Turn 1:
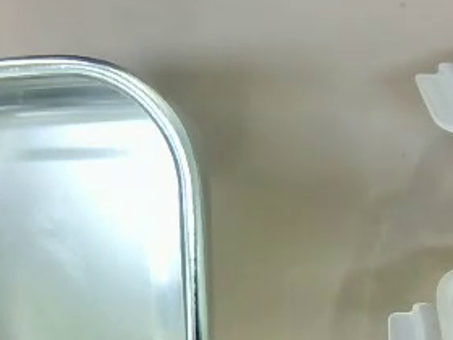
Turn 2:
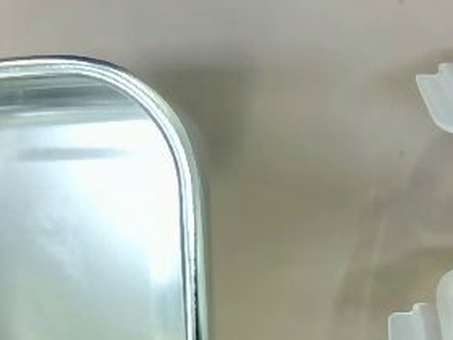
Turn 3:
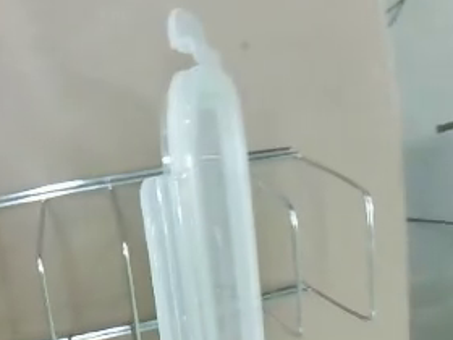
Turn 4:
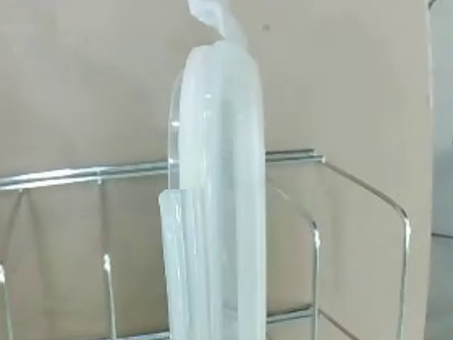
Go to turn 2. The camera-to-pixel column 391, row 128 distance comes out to 326 millimetres.
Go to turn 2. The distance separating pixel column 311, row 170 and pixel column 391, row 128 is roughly 52 millimetres.
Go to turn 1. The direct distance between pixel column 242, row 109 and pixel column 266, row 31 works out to 47 millimetres.
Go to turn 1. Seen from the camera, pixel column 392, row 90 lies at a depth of 324 millimetres.
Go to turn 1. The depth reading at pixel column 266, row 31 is 329 millimetres.
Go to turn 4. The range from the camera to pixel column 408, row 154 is 319 millimetres.
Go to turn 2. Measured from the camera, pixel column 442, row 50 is 319 millimetres away.
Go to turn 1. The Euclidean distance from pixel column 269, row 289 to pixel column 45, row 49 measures 198 millimetres.
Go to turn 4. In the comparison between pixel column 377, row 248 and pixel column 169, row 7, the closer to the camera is pixel column 169, row 7.
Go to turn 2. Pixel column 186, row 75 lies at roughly 335 millimetres from the camera.
